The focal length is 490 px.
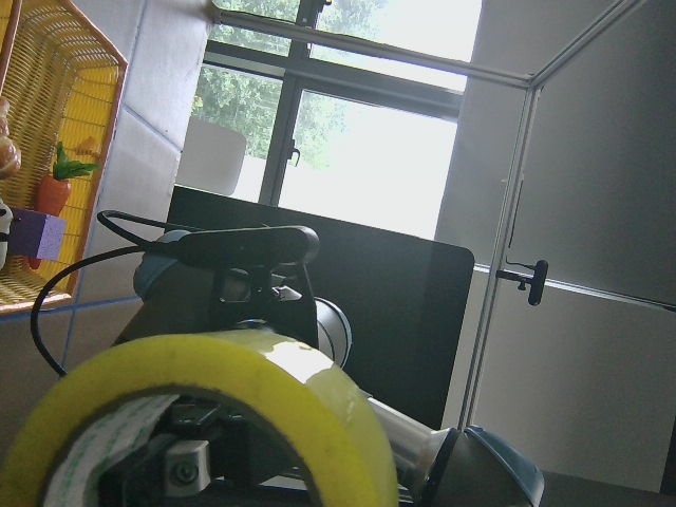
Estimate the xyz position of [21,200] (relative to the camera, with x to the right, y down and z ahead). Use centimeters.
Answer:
(-45.1, -8.0, 69.7)

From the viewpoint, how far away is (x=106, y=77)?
0.783 meters

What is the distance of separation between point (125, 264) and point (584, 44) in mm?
1207

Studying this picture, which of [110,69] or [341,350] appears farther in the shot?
[110,69]

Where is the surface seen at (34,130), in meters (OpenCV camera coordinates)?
(-0.430, -0.178, 0.693)

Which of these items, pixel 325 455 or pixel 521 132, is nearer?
pixel 325 455

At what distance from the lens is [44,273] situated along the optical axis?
76.7 cm

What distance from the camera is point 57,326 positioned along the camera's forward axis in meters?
0.885

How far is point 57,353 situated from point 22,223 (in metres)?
0.353

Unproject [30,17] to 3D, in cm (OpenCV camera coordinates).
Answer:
(-39.3, -30.5, 62.1)

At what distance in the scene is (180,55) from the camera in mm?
1204

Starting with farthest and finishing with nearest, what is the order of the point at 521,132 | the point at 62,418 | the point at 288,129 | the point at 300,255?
the point at 288,129 → the point at 521,132 → the point at 300,255 → the point at 62,418

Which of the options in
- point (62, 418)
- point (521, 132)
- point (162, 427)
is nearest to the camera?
point (62, 418)

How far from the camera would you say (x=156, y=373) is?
0.189 meters

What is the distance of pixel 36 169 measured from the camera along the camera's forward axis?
71.9 cm

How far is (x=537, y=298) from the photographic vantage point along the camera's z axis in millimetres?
1307

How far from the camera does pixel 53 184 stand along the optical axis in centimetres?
72.5

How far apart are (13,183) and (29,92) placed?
0.125m

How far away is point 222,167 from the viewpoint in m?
2.577

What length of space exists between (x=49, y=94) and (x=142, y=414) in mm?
668

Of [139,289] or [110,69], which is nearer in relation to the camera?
[139,289]

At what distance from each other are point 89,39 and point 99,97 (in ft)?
0.325

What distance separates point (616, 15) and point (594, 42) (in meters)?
0.116
